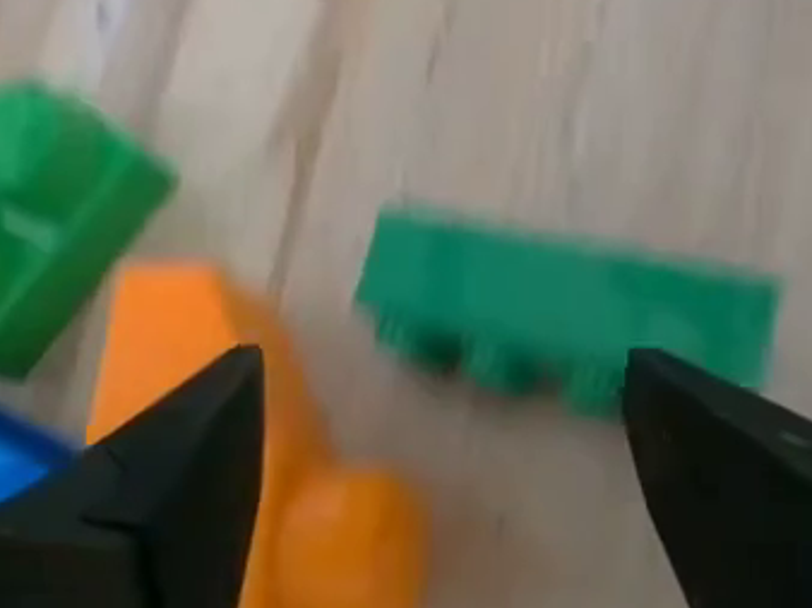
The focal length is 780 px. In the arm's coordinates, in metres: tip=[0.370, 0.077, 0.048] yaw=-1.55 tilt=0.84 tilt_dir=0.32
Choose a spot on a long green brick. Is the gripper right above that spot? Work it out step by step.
Long green brick: at (568, 313)
Where the gripper would land: (504, 435)
Gap right in the image ≈ 0.015 m
Gap up in the image ≈ 0.014 m
Image right, in the arm's axes = (cos(yaw), sin(yaw)) = (cos(-1.55), sin(-1.55)) = (0.021, -1.000)
Image up, in the arm's axes = (-sin(yaw), cos(yaw)) = (1.000, 0.021)
Move = gap right × image right + gap up × image up = 0.015 × (0.021, -1.000) + 0.014 × (1.000, 0.021) = (0.014, -0.015) m
New position = tip + move = (0.370, 0.077) + (0.014, -0.015) = (0.384, 0.062) m
Distance to move = √(0.014² + (-0.015)²) = 0.021 m
Lined up (within 0.02 m)? 0.021 ≥ 0.02, so no
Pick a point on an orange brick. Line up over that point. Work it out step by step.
Orange brick: at (347, 549)
Where the gripper would land: (504, 435)
Gap right in the image ≈ -0.020 m
Gap up in the image ≈ -0.021 m
Image right, in the arm's axes = (cos(yaw), sin(yaw)) = (cos(-1.55), sin(-1.55)) = (0.021, -1.000)
Image up, in the arm's axes = (-sin(yaw), cos(yaw)) = (1.000, 0.021)
Move = gap right × image right + gap up × image up = -0.020 × (0.021, -1.000) + (-0.021) × (1.000, 0.021) = (-0.021, 0.020) m
New position = tip + move = (0.370, 0.077) + (-0.021, 0.020) = (0.349, 0.097) m
Distance to move = √((-0.021)² + 0.020²) = 0.029 m
Lined up before moving (within 0.02 m)? 0.029 ≥ 0.02, so no
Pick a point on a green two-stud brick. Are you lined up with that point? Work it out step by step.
Green two-stud brick: at (18, 243)
Where the gripper would land: (504, 435)
Gap right in the image ≈ -0.100 m
Gap up in the image ≈ 0.043 m
Image right, in the arm's axes = (cos(yaw), sin(yaw)) = (cos(-1.55), sin(-1.55)) = (0.021, -1.000)
Image up, in the arm's axes = (-sin(yaw), cos(yaw)) = (1.000, 0.021)
Move = gap right × image right + gap up × image up = -0.100 × (0.021, -1.000) + 0.043 × (1.000, 0.021) = (0.041, 0.101) m
New position = tip + move = (0.370, 0.077) + (0.041, 0.101) = (0.411, 0.178) m
Distance to move = √(0.041² + 0.101²) = 0.109 m
Lined up (within 0.02 m)? 0.109 ≥ 0.02, so no
